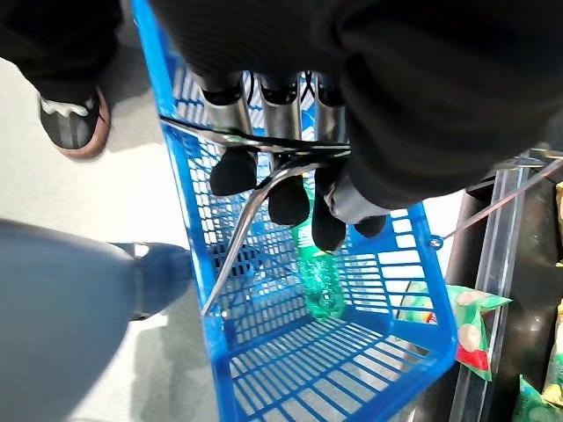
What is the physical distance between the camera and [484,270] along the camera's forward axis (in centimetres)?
66.1

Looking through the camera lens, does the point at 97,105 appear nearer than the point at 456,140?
No

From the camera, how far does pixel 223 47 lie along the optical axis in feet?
0.231

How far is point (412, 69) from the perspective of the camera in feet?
0.156

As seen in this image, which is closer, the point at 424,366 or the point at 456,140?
the point at 456,140

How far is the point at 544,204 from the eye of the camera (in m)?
0.683

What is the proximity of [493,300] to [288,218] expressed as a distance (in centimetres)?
63.0

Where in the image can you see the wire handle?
(251, 208)

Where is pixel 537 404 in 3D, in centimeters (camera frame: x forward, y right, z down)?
(55.6, 51.4, 36.7)

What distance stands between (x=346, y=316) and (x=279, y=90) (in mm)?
418

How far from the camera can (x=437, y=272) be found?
1.119 feet

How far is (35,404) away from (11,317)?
3.7 cm

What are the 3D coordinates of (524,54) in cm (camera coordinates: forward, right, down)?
(3.9, 3.4, -2.5)

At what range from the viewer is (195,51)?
2.91 inches

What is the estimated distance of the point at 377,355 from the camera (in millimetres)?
365

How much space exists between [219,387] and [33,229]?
189 mm

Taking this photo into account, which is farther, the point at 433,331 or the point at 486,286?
the point at 486,286

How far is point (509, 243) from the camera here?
62.9 cm
